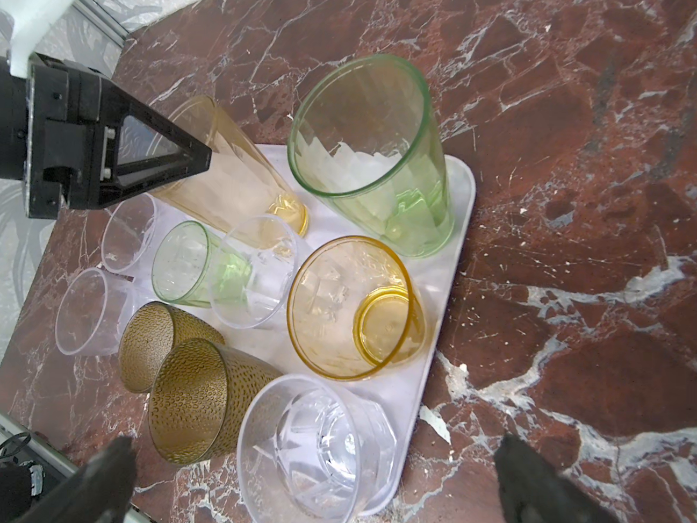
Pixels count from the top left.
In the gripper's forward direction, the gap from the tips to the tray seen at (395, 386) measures 14.3 centimeters.
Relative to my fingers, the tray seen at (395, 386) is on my right.
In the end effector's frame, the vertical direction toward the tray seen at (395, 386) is down.
